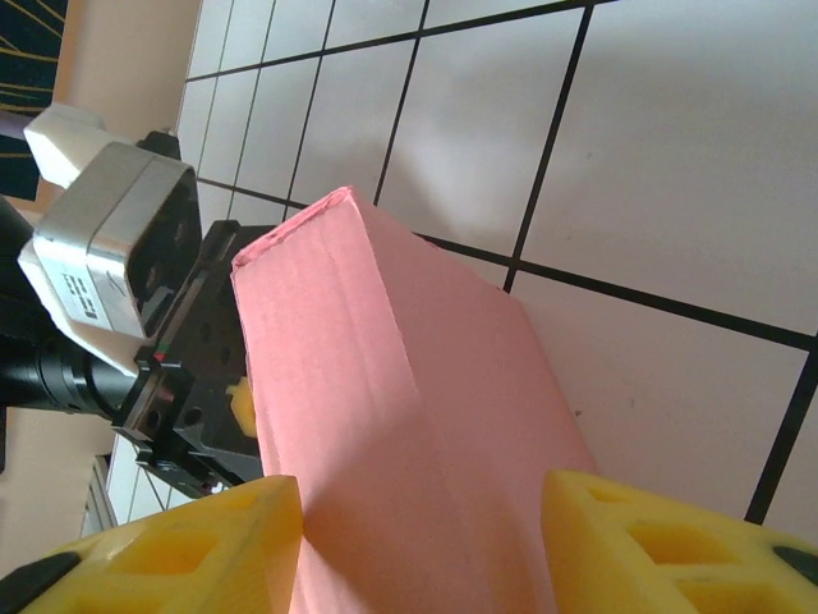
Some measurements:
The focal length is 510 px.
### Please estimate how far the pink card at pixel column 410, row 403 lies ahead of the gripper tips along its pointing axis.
0.8 centimeters

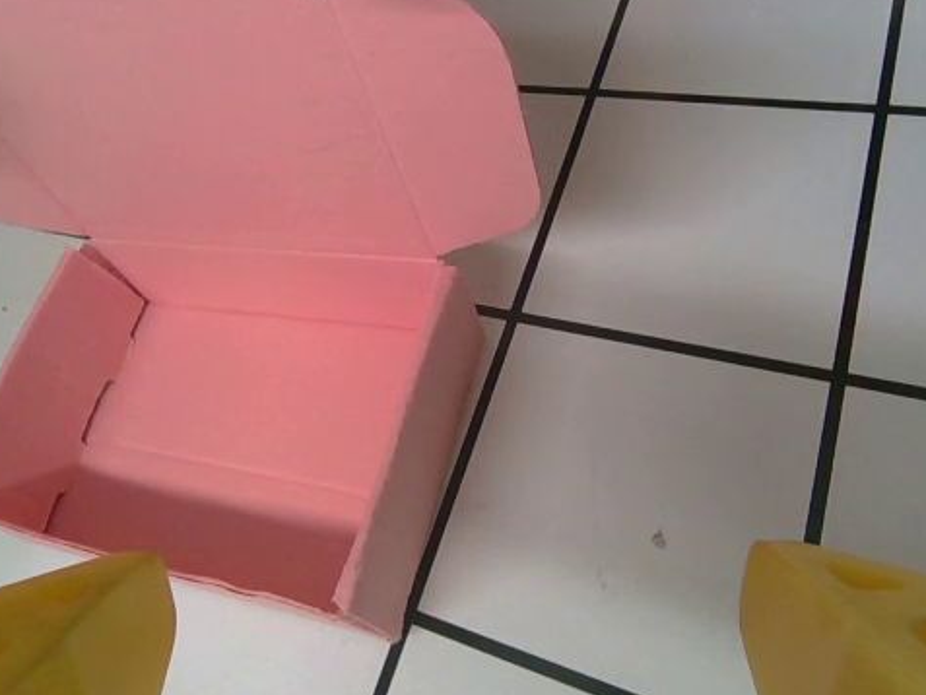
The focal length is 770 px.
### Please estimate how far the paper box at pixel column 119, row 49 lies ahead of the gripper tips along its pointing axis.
11.7 centimeters

